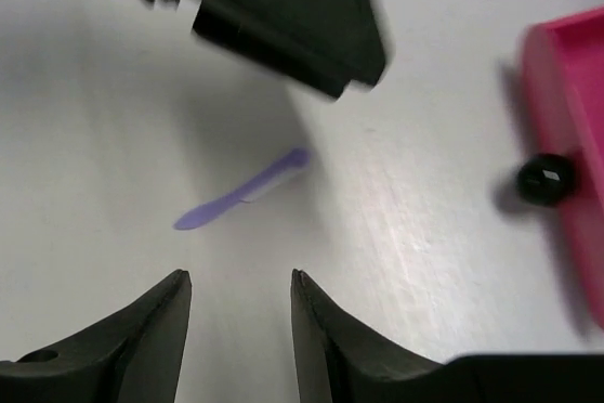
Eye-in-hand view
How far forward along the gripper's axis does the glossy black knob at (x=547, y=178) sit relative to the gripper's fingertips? About 8.4 centimetres.
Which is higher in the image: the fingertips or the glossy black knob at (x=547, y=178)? The glossy black knob at (x=547, y=178) is higher in the image.
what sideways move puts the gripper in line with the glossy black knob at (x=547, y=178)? Roughly 16.0 centimetres right for the glossy black knob at (x=547, y=178).
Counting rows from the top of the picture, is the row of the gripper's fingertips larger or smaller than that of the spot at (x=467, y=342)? The row number is smaller for the gripper's fingertips.
